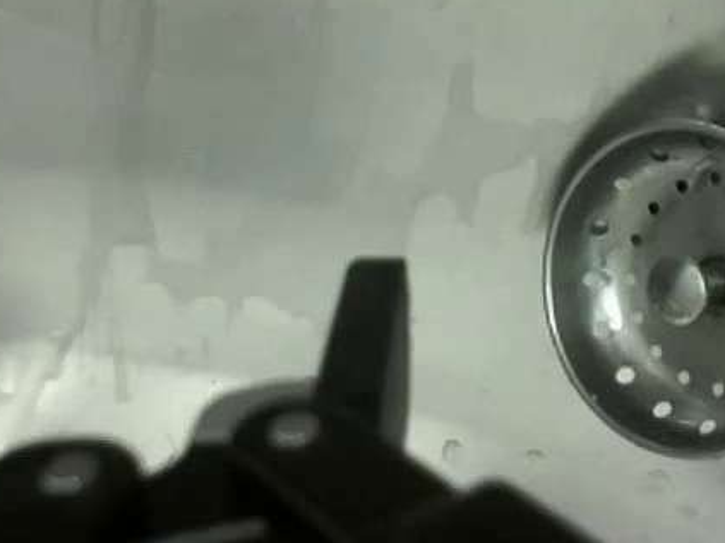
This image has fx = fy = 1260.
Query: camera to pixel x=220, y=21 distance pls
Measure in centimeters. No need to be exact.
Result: About 32 centimeters.
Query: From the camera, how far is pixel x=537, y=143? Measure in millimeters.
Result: Approximately 321 millimeters.
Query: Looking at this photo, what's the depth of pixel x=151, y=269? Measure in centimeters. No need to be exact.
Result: I'd estimate 36 centimeters.
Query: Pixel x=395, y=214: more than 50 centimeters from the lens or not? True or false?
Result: False.
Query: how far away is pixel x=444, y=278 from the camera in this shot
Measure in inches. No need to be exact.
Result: I'd say 14 inches.
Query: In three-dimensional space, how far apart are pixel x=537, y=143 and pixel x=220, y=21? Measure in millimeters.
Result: They're about 86 millimeters apart.
